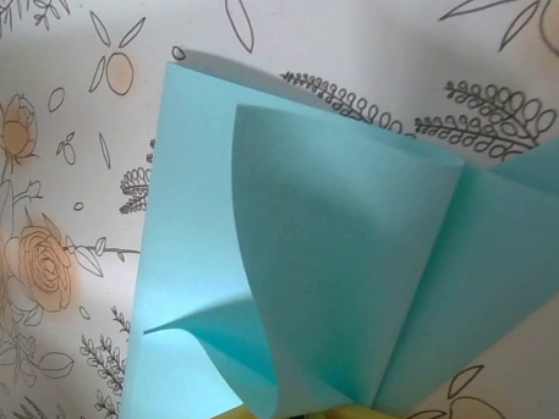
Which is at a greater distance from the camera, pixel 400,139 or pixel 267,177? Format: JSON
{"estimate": "pixel 267,177"}
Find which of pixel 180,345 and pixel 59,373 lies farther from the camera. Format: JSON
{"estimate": "pixel 59,373"}
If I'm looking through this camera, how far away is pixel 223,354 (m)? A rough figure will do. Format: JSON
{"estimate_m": 0.11}
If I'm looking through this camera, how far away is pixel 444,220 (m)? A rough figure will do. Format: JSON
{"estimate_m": 0.08}
